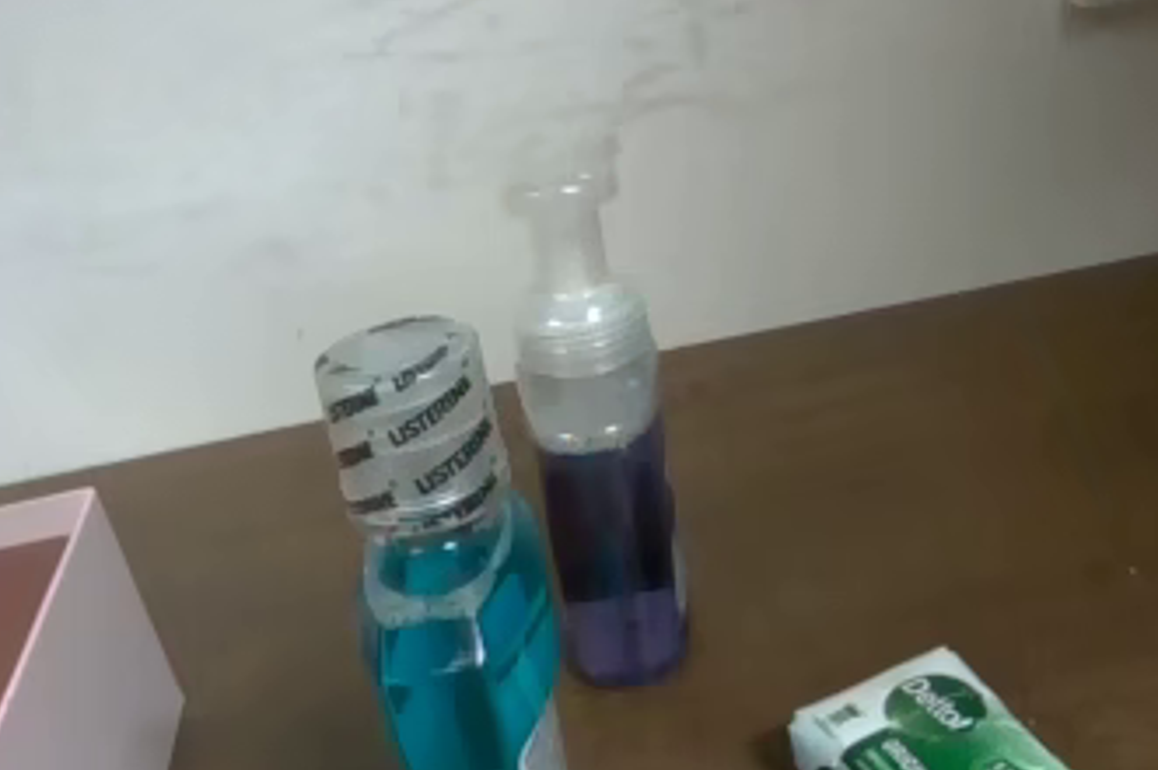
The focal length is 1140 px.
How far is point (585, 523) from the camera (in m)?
0.36
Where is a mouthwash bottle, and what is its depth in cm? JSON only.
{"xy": [463, 631], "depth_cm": 21.2}
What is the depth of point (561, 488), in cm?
35.6
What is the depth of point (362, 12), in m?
0.54
